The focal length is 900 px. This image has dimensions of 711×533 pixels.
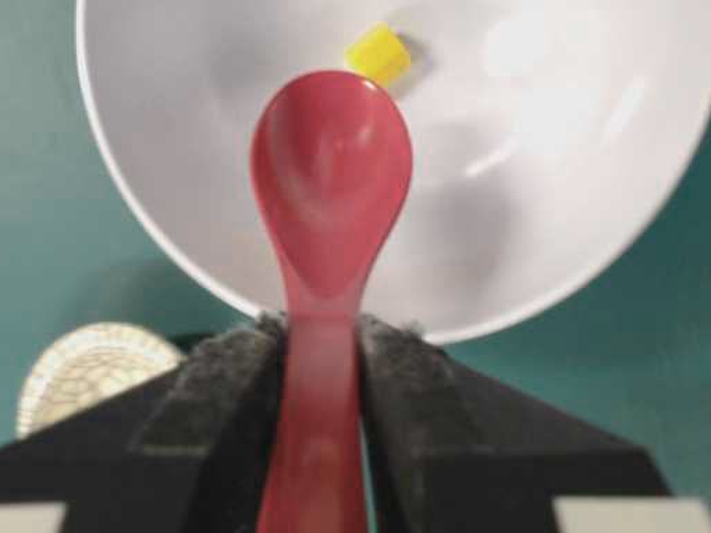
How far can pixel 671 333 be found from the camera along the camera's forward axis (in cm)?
27.1

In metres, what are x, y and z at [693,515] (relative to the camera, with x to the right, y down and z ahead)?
(0.029, 0.021, 0.077)

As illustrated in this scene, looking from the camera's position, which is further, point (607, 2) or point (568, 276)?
point (607, 2)

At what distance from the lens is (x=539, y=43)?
26.3cm

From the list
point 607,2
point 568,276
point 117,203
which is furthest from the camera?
point 117,203

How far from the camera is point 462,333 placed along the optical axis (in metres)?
0.212

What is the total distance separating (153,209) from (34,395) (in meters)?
0.088

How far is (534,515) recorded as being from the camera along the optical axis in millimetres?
78

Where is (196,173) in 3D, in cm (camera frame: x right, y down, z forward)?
(-4.2, -2.4, 23.8)

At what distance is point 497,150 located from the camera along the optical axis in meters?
0.262

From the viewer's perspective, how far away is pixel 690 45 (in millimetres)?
218

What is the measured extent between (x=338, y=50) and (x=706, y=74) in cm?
10.6

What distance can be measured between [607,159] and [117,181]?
123mm

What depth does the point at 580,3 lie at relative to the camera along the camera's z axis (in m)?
0.255

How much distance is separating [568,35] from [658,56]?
0.036 meters

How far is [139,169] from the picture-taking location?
224 mm

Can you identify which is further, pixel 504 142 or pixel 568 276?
pixel 504 142
